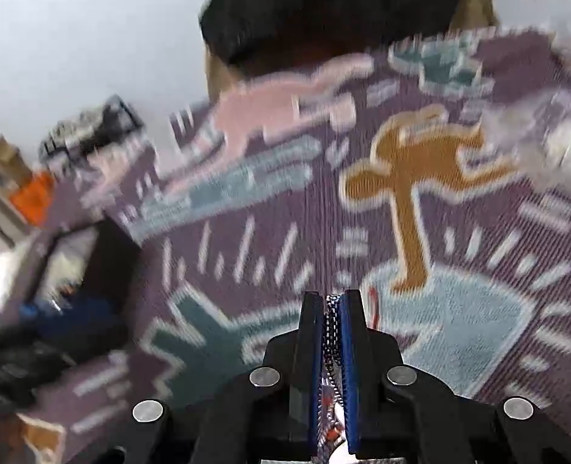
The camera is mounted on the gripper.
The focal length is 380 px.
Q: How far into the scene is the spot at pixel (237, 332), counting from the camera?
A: Depth: 0.271 m.
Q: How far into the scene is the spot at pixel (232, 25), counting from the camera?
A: Depth: 0.559 m.
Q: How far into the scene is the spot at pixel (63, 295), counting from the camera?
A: Depth: 0.319 m.
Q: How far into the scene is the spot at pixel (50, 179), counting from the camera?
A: Depth: 2.134 m.
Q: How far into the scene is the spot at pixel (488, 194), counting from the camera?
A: Depth: 0.250 m.
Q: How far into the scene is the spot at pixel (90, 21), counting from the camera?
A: Depth: 1.461 m.
